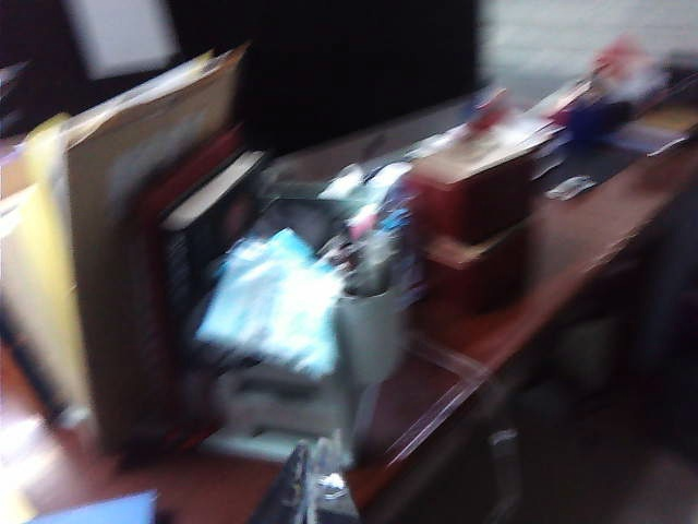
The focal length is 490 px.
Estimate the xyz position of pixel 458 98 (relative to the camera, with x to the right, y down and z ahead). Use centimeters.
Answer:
(21.2, -33.1, 101.9)

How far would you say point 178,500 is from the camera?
441 millimetres

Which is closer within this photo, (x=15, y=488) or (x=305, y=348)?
(x=305, y=348)

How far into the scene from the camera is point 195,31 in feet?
2.125

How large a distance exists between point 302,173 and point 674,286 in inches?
39.61

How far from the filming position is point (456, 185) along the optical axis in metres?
0.560

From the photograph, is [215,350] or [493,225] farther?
[493,225]

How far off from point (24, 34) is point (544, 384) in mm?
1586

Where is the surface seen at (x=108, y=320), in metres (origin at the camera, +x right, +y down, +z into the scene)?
(-0.197, 0.048, 0.398)

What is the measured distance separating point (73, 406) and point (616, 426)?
1385 mm

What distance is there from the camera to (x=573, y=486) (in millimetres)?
1262

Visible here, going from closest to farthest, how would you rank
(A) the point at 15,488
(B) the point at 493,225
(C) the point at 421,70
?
(A) the point at 15,488, (B) the point at 493,225, (C) the point at 421,70

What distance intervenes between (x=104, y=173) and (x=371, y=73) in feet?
2.015

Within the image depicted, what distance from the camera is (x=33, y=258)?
361 millimetres

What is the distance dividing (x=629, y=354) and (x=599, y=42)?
0.865m

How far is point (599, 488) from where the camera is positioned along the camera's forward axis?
124.9 centimetres

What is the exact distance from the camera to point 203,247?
15.94 inches

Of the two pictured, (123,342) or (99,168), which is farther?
(123,342)

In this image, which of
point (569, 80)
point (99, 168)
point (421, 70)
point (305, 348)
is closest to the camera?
point (99, 168)

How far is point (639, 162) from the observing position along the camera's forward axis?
40.10 inches

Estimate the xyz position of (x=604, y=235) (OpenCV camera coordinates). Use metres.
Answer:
(0.390, -0.039, 0.778)

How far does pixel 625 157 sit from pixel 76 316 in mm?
1052

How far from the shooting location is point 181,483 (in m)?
0.455
